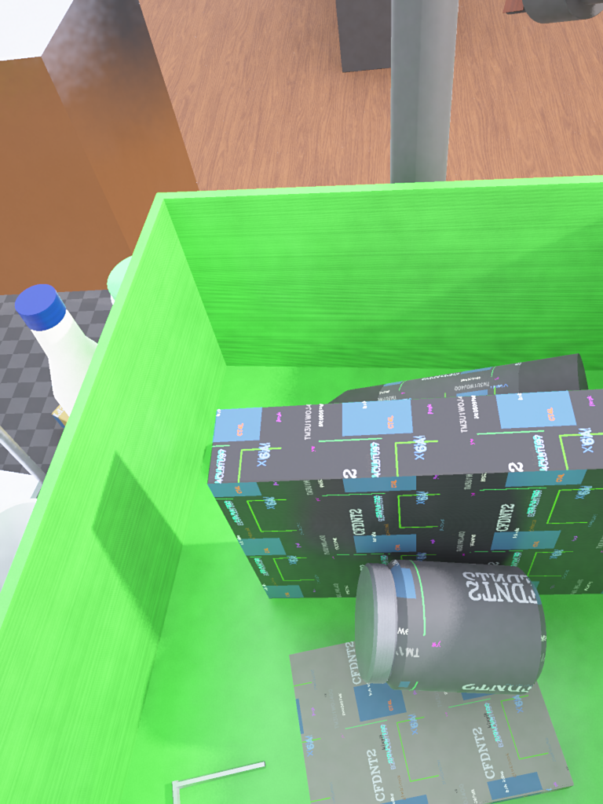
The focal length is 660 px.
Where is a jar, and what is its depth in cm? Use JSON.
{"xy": [449, 627], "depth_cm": 40.6}
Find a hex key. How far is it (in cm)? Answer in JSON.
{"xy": [213, 777], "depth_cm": 47.4}
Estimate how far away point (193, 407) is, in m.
0.607
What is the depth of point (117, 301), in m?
0.466
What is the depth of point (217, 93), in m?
2.738
